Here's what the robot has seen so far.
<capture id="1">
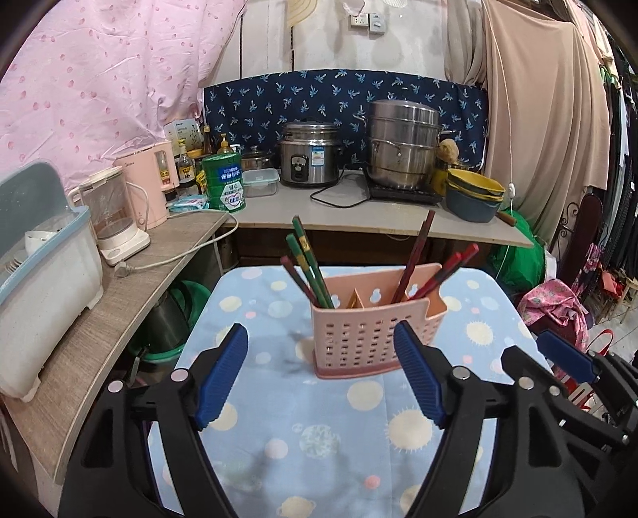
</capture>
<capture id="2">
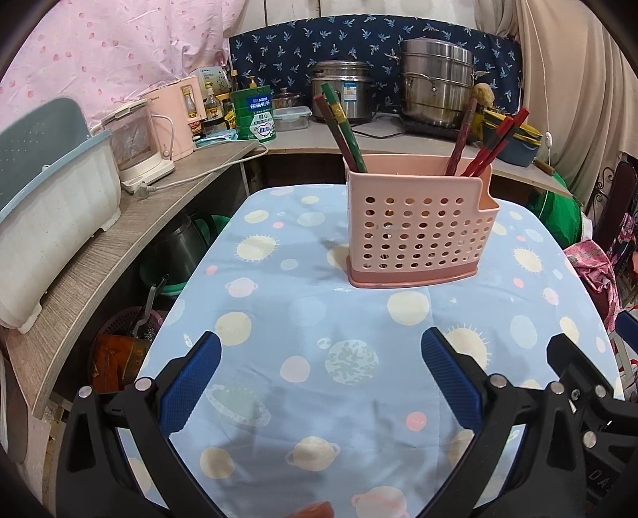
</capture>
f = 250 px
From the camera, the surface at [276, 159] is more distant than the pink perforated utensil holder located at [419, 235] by 54 centimetres.
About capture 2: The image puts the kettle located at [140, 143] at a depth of 54 centimetres.
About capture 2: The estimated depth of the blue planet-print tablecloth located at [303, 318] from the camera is 27 centimetres.
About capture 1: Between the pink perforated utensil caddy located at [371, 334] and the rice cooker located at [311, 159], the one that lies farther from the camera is the rice cooker.
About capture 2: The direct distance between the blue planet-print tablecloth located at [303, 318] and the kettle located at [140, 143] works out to 73 centimetres.
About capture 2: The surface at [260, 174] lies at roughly 82 centimetres from the camera.
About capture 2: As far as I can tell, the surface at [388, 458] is 15 centimetres from the camera.
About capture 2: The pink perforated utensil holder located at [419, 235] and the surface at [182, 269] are 58 centimetres apart.
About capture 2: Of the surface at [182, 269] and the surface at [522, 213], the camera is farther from the surface at [182, 269].
